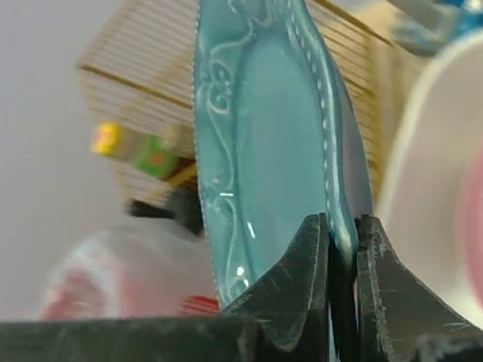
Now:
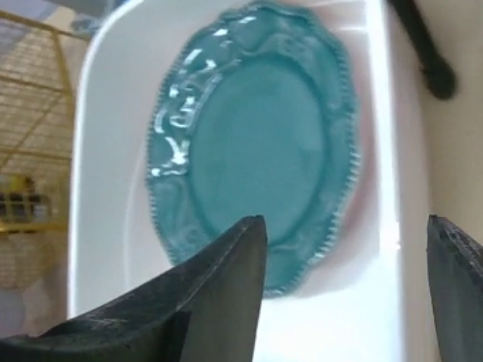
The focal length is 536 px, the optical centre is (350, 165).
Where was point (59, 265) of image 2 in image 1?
hidden
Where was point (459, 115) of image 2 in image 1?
out of view
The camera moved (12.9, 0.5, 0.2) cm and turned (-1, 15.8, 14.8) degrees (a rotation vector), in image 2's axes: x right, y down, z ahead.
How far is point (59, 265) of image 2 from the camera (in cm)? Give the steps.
In image 1: hidden, so can't triangulate
Depth by eye ~ 55.5 cm
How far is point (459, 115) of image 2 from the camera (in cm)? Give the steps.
In image 1: out of view, so can't triangulate
Depth by eye ~ 31.4 cm
